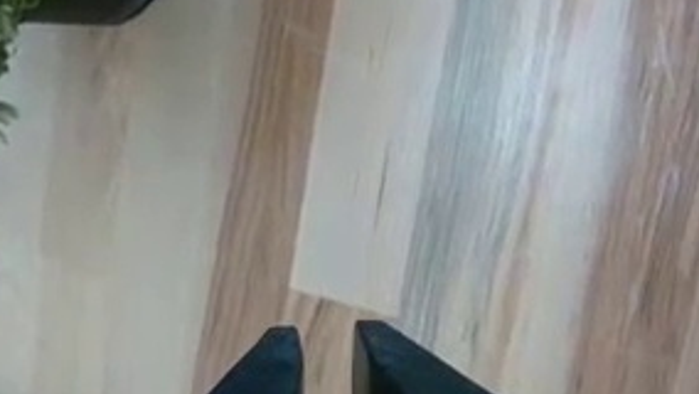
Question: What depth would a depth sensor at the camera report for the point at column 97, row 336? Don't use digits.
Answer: Three hundred forty-one millimetres

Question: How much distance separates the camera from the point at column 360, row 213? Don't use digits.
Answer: Two hundred eighty-nine millimetres

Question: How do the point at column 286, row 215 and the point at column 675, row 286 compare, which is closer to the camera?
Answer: The point at column 675, row 286

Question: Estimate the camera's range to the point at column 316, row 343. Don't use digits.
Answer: Two hundred ninety-eight millimetres

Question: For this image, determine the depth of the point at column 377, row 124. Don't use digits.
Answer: Two hundred eighty-six millimetres

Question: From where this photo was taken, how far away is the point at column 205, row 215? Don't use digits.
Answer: Three hundred seventeen millimetres

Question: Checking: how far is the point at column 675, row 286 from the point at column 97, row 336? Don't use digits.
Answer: Two hundred thirty millimetres

